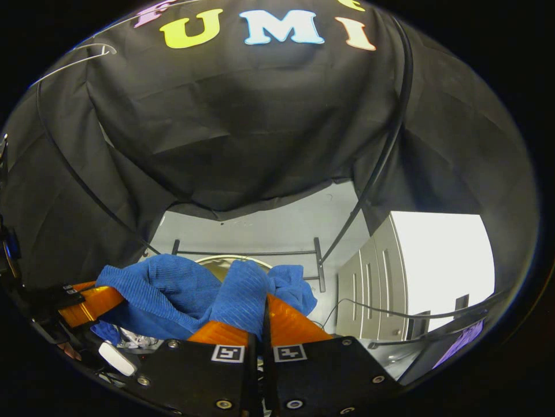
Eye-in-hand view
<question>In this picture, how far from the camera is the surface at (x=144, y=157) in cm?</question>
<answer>Approximately 88.5 centimetres.</answer>
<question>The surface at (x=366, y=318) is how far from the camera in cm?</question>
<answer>Estimated at 45.2 centimetres.</answer>
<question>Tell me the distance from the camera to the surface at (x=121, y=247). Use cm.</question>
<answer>Its depth is about 87.9 centimetres.</answer>
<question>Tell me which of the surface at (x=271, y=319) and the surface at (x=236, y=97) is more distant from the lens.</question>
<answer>the surface at (x=236, y=97)</answer>
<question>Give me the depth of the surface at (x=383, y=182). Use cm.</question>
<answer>Depth: 128.3 centimetres.</answer>
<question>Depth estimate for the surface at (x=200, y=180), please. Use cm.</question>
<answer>It's 113.0 centimetres away.</answer>
